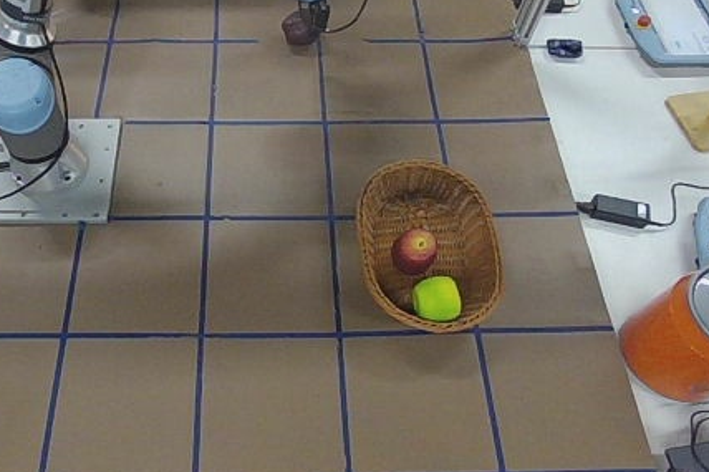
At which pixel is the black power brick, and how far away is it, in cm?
(602, 206), 126.1 cm
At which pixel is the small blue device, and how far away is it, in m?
(555, 47), 1.494 m
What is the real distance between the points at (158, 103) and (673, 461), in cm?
115.6
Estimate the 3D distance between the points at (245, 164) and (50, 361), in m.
0.531
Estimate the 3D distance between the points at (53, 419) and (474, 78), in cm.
110.3
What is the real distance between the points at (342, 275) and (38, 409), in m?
0.567
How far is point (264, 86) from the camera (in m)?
1.355
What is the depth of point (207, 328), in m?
1.070
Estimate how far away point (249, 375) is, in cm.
102.9
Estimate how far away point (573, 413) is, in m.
0.990
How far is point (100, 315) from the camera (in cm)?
108.6
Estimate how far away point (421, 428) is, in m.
0.982
